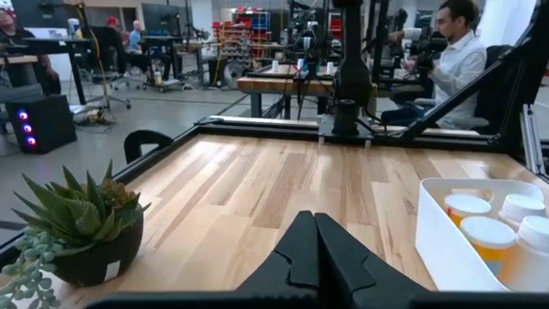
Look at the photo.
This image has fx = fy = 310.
- Slicing the image top to bottom at a point between the pill bottle at (490, 235) and the plant, would the plant be in the left or right half?
= left
- If the white cap at (541, 232) is the target, which direction of camera turn would correct the aim, left or right?
= right
- With 12 o'clock as straight ahead, which is closer to the direction of the plant for a viewer in front of the camera looking back at it: 3 o'clock or 9 o'clock?
= 3 o'clock
- Would telling the robot to swing its gripper rightward in the camera frame send it away from it or toward it, with respect to the pill bottle at (490, 235)?
= toward it
